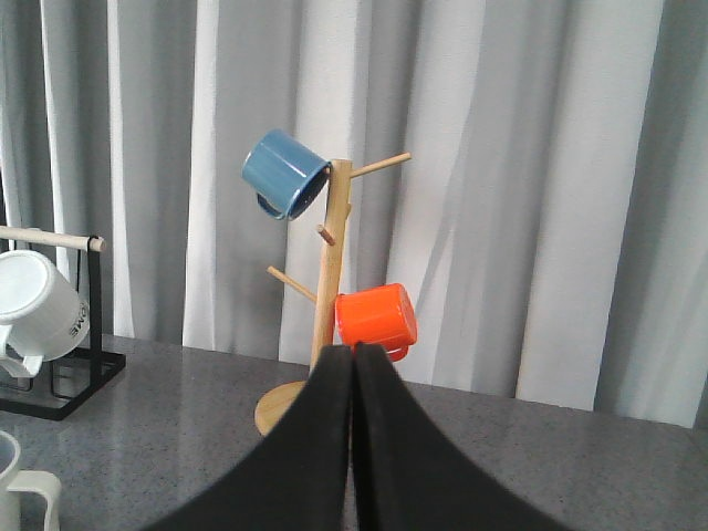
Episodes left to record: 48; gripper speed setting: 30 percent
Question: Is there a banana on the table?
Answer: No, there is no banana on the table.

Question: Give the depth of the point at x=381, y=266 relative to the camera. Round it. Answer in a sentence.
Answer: The camera is separated from the point at x=381, y=266 by 71 centimetres.

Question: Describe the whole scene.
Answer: A wooden stand with pegs is on a dark grey surface, holding a blue mug and a red-orange mug. On the left, a white mug is on a black rack, with part of another white cup in front of it. Pale curtains hang behind everything, and a dark gripper reaches in from the bottom.

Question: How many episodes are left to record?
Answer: There are 48 episodes left to record.

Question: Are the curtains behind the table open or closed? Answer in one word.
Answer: Closed

